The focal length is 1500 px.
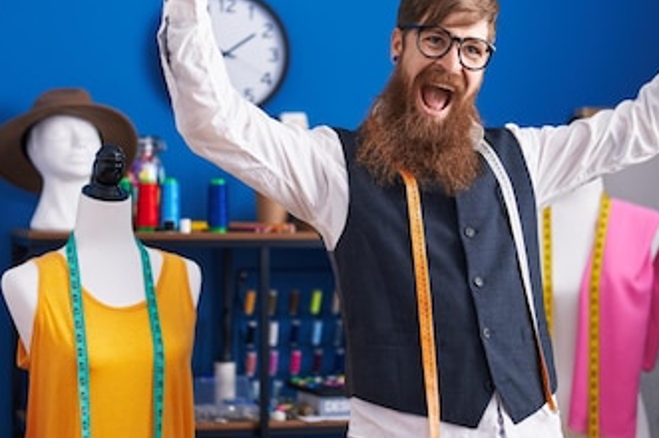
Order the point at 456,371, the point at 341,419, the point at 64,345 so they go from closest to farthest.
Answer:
1. the point at 456,371
2. the point at 64,345
3. the point at 341,419

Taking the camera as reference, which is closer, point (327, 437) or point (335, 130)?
point (335, 130)

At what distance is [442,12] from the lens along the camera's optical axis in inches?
114

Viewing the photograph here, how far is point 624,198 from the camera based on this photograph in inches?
191

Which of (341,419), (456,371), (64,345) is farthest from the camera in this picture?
(341,419)

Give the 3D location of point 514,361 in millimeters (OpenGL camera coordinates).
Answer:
(352, -271, -2844)

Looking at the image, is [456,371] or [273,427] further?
[273,427]

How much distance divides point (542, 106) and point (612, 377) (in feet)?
3.35

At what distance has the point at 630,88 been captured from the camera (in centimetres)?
493

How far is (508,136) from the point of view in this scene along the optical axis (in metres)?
3.07

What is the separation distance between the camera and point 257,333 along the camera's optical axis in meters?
4.46

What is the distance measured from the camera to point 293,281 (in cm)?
462

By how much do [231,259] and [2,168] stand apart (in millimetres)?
723

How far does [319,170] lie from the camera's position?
2.92 metres

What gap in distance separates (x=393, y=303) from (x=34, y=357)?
3.62 ft

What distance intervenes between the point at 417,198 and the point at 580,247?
4.98 feet

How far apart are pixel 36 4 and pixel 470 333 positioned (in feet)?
6.89

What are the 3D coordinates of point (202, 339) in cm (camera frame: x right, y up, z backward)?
(-38, -36, -450)

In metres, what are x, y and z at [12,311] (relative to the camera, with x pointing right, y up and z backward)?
(-0.76, -0.22, -3.61)

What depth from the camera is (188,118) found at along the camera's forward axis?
2.68 m

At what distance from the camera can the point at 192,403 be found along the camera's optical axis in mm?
3747

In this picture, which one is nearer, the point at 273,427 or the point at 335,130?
the point at 335,130

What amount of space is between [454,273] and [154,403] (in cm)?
111
